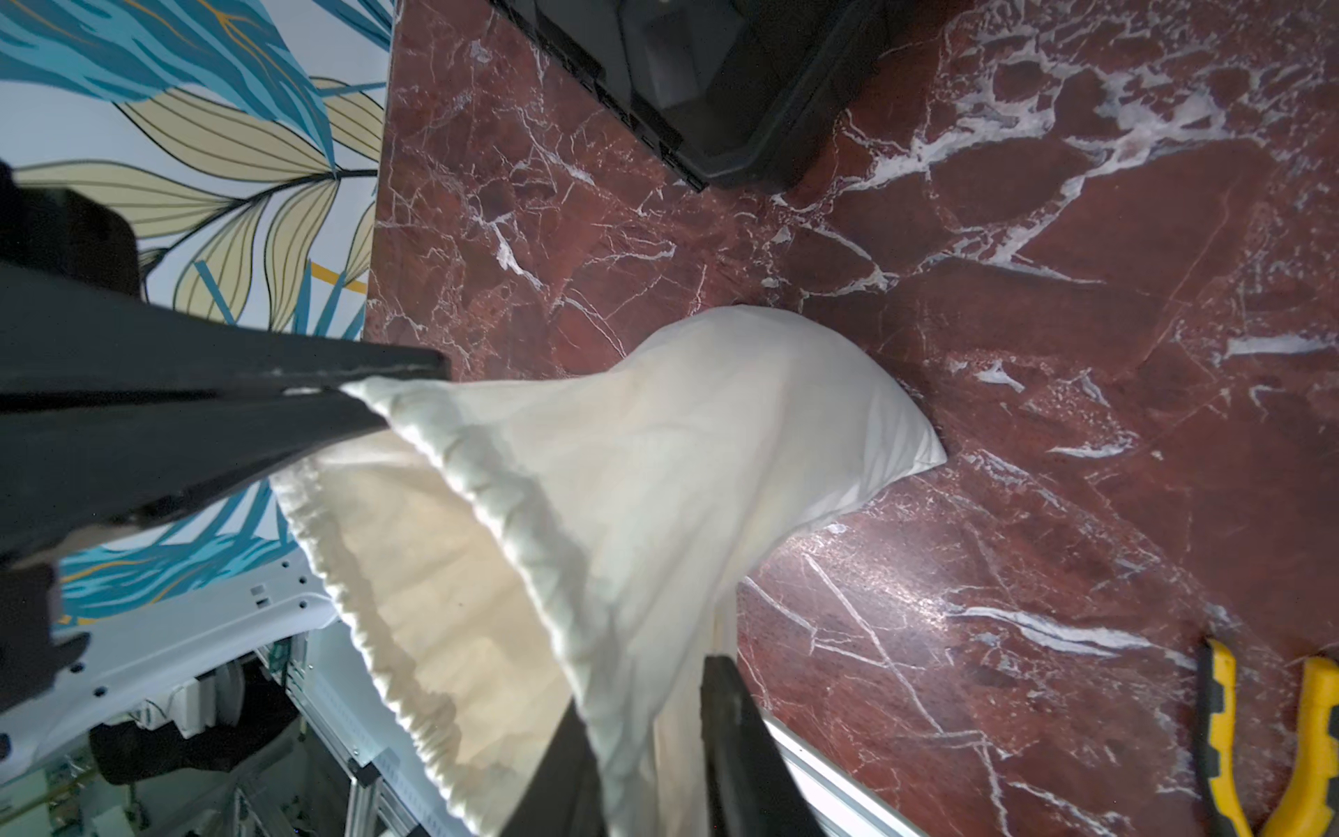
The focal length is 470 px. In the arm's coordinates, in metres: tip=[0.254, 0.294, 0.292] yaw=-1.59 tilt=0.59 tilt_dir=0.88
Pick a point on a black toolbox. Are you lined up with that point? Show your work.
Black toolbox: pixel (727, 79)
Going straight down, the gripper lands at: (839, 446)
Gap right in the image ≈ -0.033 m
Gap up in the image ≈ 0.168 m
Image right, in the arm's axes = (cos(yaw), sin(yaw)) = (cos(-1.59), sin(-1.59)) = (-0.019, -1.000)
Image up, in the arm's axes = (-sin(yaw), cos(yaw)) = (1.000, -0.019)
Move = gap right × image right + gap up × image up = -0.033 × (-0.019, -1.000) + 0.168 × (1.000, -0.019) = (0.169, 0.030) m
Goal = tip + move = (0.254, 0.294) + (0.169, 0.030) = (0.423, 0.324) m
Length of the move = √(0.169² + 0.030²) = 0.172 m
Lined up (within 0.02 m)? 0.172 ≥ 0.02, so no
